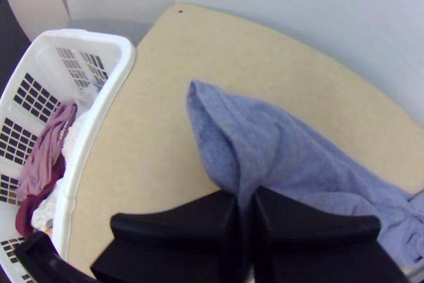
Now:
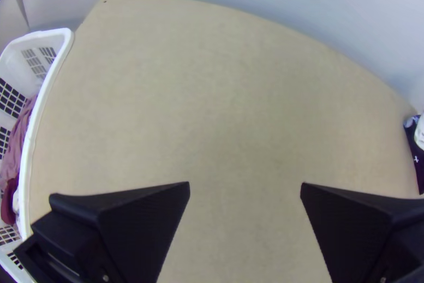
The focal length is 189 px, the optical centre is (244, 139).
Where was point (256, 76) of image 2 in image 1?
[362, 158]
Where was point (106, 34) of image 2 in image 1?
[186, 63]
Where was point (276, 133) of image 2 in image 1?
hidden
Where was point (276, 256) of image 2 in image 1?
out of view
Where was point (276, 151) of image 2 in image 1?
hidden
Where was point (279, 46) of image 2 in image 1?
[378, 118]
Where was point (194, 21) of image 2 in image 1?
[303, 72]
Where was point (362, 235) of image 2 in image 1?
on the gripper
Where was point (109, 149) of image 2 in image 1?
hidden
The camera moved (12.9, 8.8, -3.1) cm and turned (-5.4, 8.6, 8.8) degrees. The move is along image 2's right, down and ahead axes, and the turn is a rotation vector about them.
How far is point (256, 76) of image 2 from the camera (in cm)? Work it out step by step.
Same point in image 1: (362, 158)
Lens distortion: too large to triangulate
Depth by eye ≈ 31.5 cm
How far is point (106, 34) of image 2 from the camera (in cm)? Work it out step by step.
Same point in image 1: (186, 63)
Lens distortion: too large to triangulate
Depth by eye ≈ 23.7 cm
